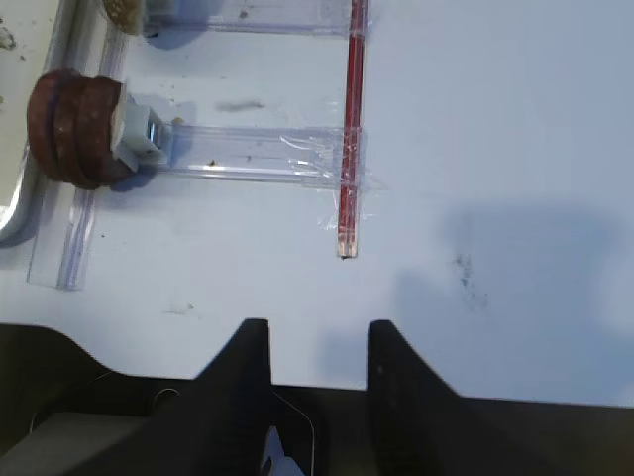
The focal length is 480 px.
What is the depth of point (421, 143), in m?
0.313
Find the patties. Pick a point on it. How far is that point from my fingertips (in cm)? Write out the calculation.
Where the fingertips would meet: pixel (319, 357), depth ≈ 11.9 cm
Patties: pixel (70, 127), depth ≈ 25.7 cm
Ahead = object depth − fingertip depth = 25.7 − 11.9 = 13.8 cm
Right of the fingertips ≈ -13.1 cm
Down from the fingertips ≈ -8.3 cm
Total distance = √(ahead² + right² + down²) = √(13.8² + (-13.1)² + (-8.3)²) = 20.8 cm
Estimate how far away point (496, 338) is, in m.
0.282
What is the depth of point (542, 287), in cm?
28.8
